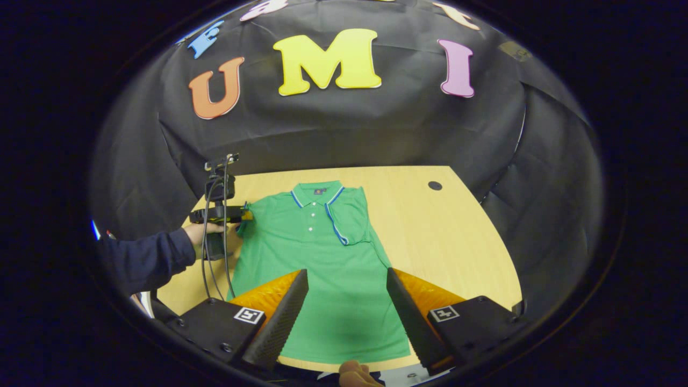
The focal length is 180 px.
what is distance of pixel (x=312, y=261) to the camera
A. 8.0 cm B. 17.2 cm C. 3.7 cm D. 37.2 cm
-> D. 37.2 cm
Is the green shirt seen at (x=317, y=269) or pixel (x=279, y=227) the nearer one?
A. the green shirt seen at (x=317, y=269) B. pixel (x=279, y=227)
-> A. the green shirt seen at (x=317, y=269)
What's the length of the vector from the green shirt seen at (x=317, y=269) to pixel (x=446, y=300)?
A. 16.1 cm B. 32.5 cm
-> B. 32.5 cm
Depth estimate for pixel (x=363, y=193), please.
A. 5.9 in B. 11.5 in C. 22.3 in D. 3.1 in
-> C. 22.3 in
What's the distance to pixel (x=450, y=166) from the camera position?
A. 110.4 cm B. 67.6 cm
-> B. 67.6 cm
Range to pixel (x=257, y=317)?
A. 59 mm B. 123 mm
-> A. 59 mm
